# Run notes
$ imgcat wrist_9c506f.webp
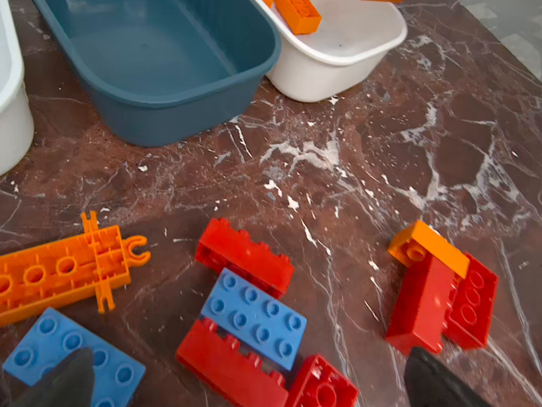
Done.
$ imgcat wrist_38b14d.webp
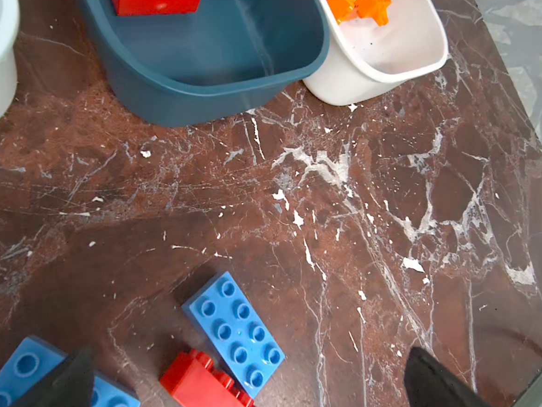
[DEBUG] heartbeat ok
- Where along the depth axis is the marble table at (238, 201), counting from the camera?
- 0.236 m
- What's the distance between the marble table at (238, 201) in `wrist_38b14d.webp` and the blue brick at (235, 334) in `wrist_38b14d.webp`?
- 0.087 m
